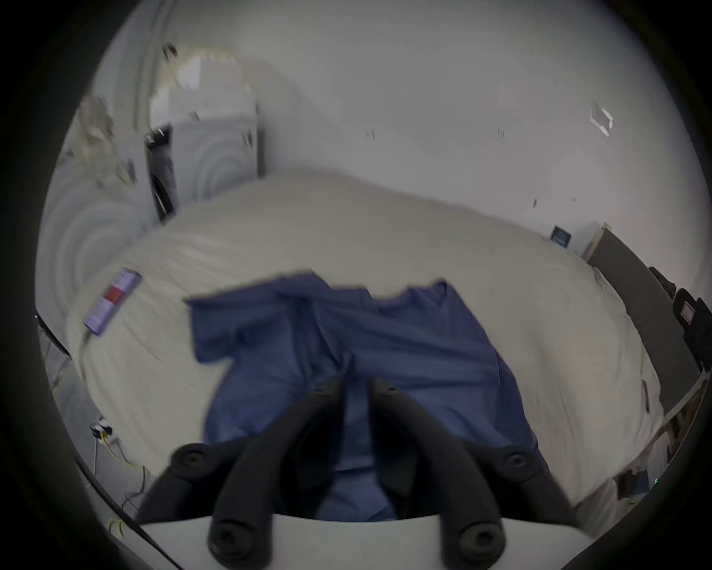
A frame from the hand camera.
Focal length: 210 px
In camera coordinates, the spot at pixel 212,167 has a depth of 658 mm.
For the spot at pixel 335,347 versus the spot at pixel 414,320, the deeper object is the spot at pixel 414,320.
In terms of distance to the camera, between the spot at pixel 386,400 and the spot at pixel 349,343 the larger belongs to the spot at pixel 349,343.
